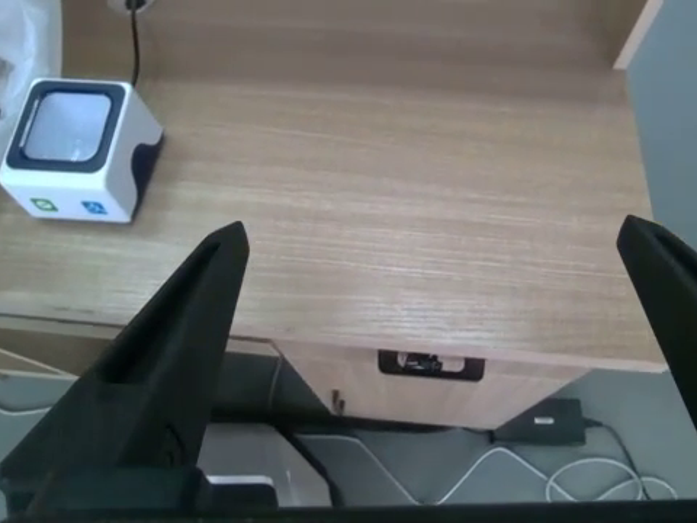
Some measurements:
Query: Give the depth of the scanner near (68,146) relative to the camera.
Result: The scanner near (68,146) lies at roughly 42.9 cm from the camera.
Query: For point (269,416) and point (140,122), whose distance to the camera is larger?
Result: Seen from the camera, of point (269,416) and point (140,122) the further one is point (269,416).
Query: In terms of distance to the camera, which is greater: point (429,26) or point (468,311)?
Result: Between point (468,311) and point (429,26), the one that lies farther from the camera is point (429,26).
Query: Can you estimate how far the scanner near (68,146) is from point (606,164)?
Result: The segment joining point (606,164) and the scanner near (68,146) has a length of 49.4 cm.
Query: Which is more close to camera, point (606,164) or point (250,381)?
Result: Comparing point (606,164) with point (250,381), the nearer to the camera is point (606,164).
